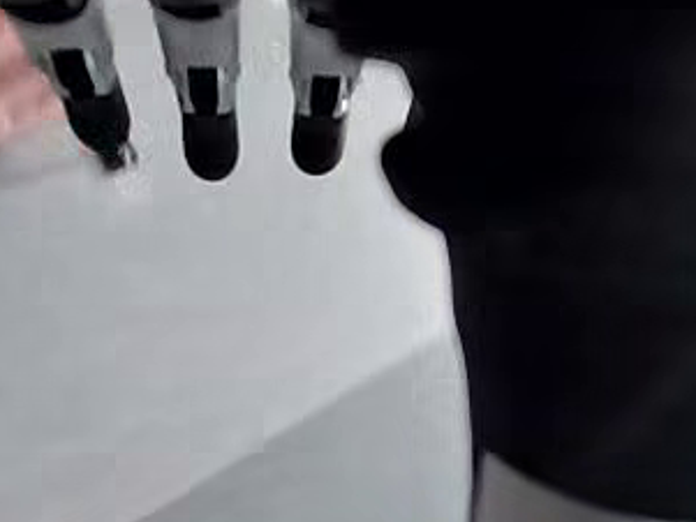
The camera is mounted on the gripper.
Which is further into the scene, pixel column 523, row 329 or pixel column 232, row 368? Tell me briefly.

Pixel column 232, row 368 is farther.

Could you estimate how far pixel column 521, row 262 is from the camera? Round it. Tell me briefly.

Somewhere near 8 cm.

Which is the far one, pixel column 91, row 245 or pixel column 195, row 391? Tell me briefly.

I think pixel column 195, row 391.

Pixel column 98, row 123 — depth? Round it. Tell me briefly.

Depth: 18 cm.

How far from the camera would you say pixel column 200, row 204 is? Round it. Tell me briefly.

It's about 113 cm away.

